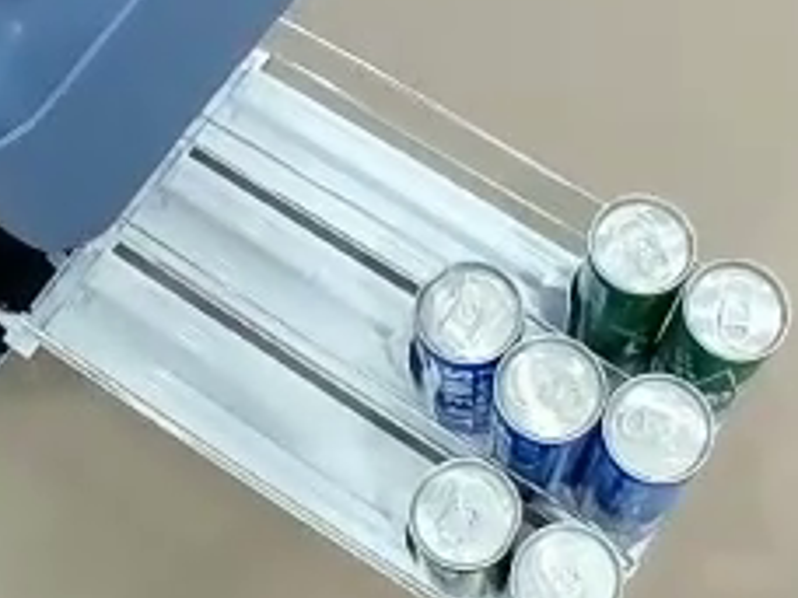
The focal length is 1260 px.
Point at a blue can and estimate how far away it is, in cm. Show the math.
Location: (652, 442)
Edges: (596, 433), (687, 478)
Span in the image = sqrt((687 - 596)**2 + (478 - 433)**2) = 102 px
True span ~ 4.6 cm
Depth = focal length * true span / span in the image = 1260 * 4.6 / 102 = 56.8 cm
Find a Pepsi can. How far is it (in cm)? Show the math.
Location: (551, 389)
Edges: (493, 389), (590, 431)
Span in the image = sqrt((590 - 493)**2 + (431 - 389)**2) = 106 px
True span ~ 4.7 cm
Depth = focal length * true span / span in the image = 1260 * 4.7 / 106 = 55.9 cm
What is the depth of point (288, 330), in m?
0.724
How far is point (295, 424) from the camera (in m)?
0.708
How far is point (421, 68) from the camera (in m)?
0.777
